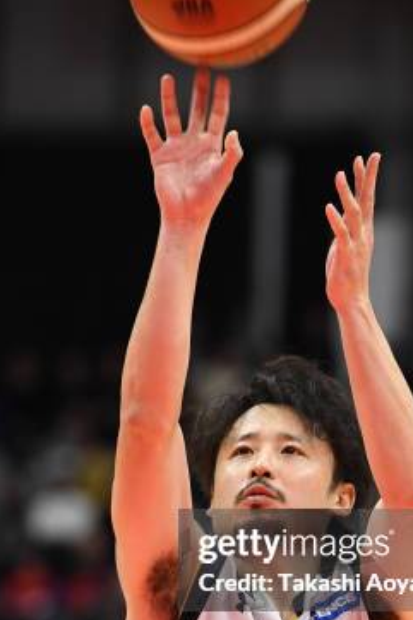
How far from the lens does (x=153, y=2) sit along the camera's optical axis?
804 centimetres

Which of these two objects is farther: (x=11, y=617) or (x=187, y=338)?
(x=11, y=617)

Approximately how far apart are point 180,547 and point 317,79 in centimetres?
2486

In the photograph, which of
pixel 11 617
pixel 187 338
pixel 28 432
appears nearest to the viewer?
pixel 187 338

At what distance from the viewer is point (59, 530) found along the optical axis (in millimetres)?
26389

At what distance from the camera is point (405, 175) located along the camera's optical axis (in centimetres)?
3149

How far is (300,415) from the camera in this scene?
24.2 feet

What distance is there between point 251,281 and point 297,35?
548 centimetres

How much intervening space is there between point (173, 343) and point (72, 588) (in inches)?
720

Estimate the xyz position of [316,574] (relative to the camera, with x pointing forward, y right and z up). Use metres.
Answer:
(7.23, 0.23, -0.55)

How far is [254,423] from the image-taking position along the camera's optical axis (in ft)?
24.1

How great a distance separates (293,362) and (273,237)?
93.8 feet

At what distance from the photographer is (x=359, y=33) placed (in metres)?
31.6

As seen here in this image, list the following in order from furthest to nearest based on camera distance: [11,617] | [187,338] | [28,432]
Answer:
[28,432] → [11,617] → [187,338]

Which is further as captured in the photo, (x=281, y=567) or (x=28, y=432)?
(x=28, y=432)

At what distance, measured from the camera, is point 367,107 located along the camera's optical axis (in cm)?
3178

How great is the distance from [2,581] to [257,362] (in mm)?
4132

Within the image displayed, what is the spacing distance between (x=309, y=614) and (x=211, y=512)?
292 mm

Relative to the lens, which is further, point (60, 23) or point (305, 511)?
point (60, 23)

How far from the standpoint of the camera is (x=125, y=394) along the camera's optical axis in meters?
6.81

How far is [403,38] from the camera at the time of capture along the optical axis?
103 feet

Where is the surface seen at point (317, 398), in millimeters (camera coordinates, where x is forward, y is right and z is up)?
(7475, 240, -190)

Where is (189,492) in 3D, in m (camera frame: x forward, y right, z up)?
(7.33, -0.04, -0.39)
